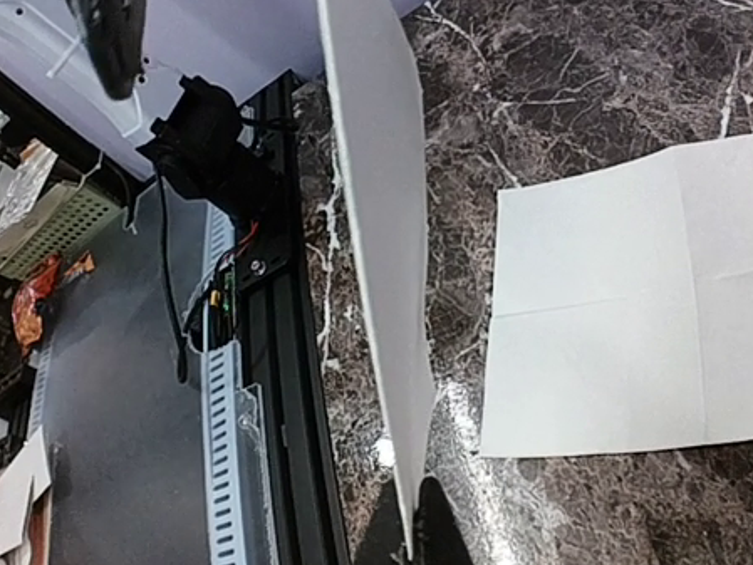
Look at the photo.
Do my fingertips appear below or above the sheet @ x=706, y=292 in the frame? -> below
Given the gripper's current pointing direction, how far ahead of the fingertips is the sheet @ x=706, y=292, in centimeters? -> 17.9
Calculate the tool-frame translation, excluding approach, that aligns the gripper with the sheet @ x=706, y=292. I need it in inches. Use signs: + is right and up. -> [+6.4, -3.1]
